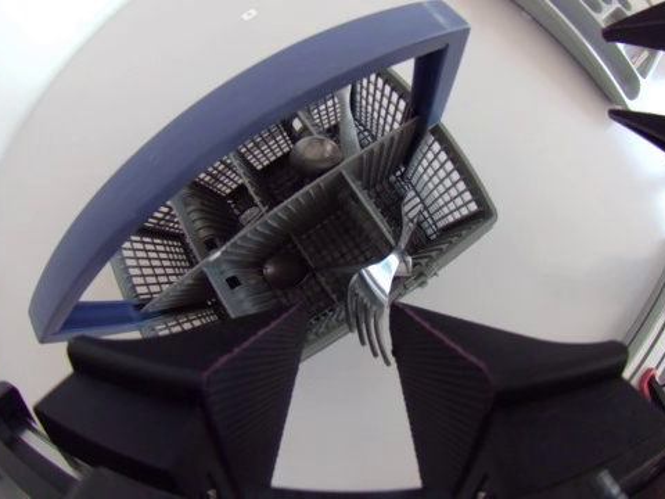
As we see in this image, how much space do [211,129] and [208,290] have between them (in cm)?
16.9

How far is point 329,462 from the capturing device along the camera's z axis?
27.2 cm

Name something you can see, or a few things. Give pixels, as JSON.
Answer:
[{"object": "shiny steel fork", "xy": [374, 294]}, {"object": "divider", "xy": [331, 208]}]

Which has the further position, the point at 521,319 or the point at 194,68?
the point at 194,68

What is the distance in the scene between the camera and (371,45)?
0.229 ft

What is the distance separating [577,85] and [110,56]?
67.4 cm

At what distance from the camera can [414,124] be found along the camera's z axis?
16.6 centimetres

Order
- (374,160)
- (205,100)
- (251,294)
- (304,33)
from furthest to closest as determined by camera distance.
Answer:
(304,33), (251,294), (374,160), (205,100)

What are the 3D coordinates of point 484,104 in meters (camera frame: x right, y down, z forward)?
(0.159, -0.150, 0.277)

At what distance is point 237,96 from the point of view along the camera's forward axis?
69 mm

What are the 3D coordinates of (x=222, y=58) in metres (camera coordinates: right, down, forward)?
(-0.134, -0.222, 0.306)

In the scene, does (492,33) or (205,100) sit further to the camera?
(492,33)

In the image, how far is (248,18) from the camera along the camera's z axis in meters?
0.308

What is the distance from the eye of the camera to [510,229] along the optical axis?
26.9cm

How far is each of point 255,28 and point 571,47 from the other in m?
0.412

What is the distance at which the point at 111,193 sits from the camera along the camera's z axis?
7.0 centimetres

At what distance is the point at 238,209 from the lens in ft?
0.898

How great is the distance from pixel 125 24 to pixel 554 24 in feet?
2.119
